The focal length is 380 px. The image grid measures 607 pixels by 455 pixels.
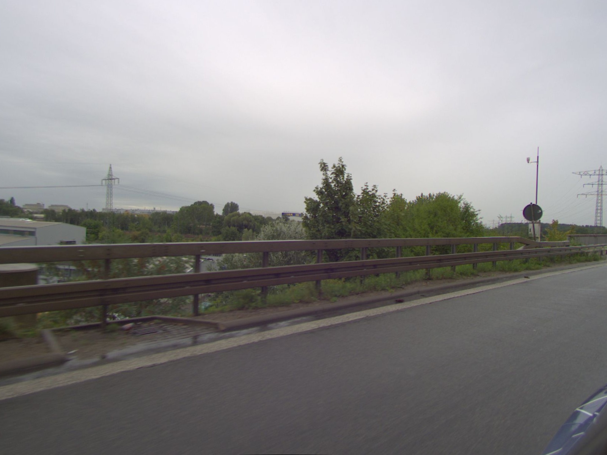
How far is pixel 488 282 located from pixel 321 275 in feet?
17.9

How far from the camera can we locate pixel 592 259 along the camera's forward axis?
1733 cm

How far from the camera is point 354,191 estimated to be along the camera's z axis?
16.1 m

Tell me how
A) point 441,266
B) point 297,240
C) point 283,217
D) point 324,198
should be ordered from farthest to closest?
point 283,217
point 324,198
point 441,266
point 297,240

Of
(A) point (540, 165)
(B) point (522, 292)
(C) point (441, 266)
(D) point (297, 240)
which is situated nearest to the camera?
(D) point (297, 240)

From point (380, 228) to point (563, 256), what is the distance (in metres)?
8.65

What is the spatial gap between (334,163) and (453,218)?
6.25 m

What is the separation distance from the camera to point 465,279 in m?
10.0

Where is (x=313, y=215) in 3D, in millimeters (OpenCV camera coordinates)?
(441, -501, 16502)

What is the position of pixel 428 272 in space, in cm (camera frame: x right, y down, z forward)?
(333, 114, 1021)

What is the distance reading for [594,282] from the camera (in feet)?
33.4

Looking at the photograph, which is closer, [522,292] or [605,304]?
[605,304]

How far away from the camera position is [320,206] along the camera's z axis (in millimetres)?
16126

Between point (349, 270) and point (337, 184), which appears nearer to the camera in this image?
point (349, 270)

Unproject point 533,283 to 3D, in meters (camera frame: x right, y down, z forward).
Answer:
(5.90, 1.38, 9.99)

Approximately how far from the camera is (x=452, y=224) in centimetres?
1765

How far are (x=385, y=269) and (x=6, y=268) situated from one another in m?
6.81

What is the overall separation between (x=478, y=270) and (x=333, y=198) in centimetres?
590

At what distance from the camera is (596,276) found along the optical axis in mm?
11864

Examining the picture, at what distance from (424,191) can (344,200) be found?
39.4 meters

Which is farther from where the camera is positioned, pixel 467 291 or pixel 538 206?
pixel 538 206

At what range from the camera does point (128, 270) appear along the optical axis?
28.5 feet

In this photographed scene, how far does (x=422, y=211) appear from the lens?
17103mm
